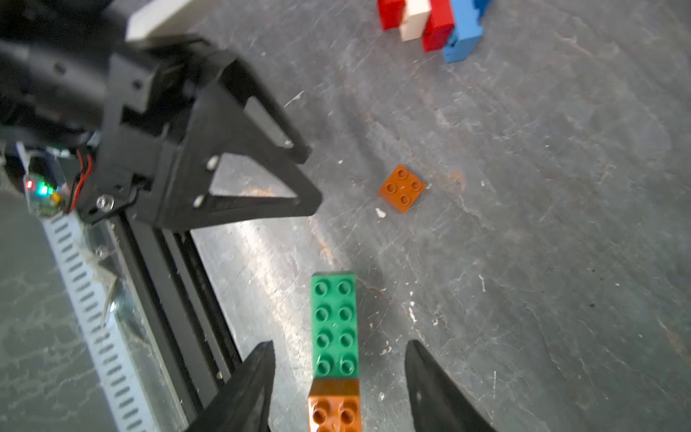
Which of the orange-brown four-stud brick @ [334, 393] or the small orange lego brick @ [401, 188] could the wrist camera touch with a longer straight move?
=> the small orange lego brick
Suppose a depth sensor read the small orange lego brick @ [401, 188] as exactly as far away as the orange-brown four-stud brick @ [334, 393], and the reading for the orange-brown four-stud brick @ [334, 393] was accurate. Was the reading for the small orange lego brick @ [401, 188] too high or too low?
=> too low
